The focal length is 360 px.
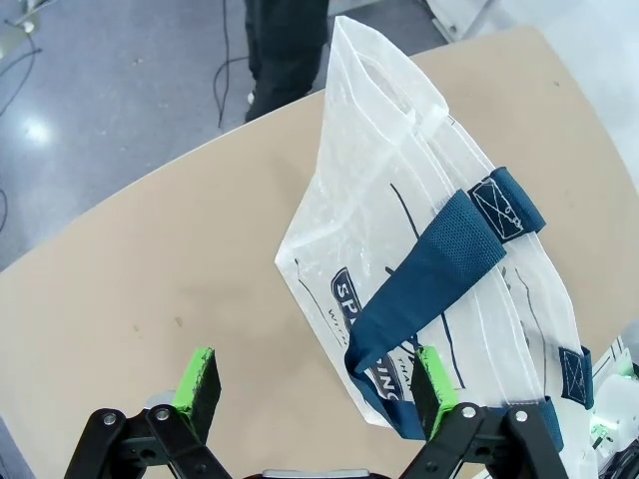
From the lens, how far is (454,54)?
507mm

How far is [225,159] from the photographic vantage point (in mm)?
447

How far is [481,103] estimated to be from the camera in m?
0.499

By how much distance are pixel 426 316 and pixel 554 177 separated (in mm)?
460

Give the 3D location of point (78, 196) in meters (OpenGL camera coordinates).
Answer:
(-0.917, 0.185, -1.161)

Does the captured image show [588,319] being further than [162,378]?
Yes

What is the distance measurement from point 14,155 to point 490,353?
5.850 ft

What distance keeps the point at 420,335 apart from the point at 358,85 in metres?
0.162

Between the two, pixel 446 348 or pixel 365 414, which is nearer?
pixel 446 348

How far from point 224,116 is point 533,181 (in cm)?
111.2

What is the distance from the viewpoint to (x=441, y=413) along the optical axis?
98 millimetres

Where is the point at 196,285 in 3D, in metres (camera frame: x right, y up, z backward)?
(-0.148, -0.050, -0.419)

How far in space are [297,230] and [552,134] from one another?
474 mm

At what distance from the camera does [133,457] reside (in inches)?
3.36

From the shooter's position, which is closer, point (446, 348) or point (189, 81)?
point (446, 348)

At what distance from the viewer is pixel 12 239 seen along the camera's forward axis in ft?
3.581

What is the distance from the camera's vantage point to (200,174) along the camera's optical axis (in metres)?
0.441

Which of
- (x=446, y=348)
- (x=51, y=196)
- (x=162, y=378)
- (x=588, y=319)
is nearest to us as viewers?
(x=446, y=348)

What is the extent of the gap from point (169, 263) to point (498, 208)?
37.6 centimetres

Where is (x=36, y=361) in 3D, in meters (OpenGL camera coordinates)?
(-0.394, -0.164, -0.376)

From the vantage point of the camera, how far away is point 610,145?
530 millimetres

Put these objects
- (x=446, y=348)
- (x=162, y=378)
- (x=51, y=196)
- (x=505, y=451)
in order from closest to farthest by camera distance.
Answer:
1. (x=505, y=451)
2. (x=446, y=348)
3. (x=162, y=378)
4. (x=51, y=196)

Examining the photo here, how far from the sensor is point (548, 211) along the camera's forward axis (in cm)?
48.6
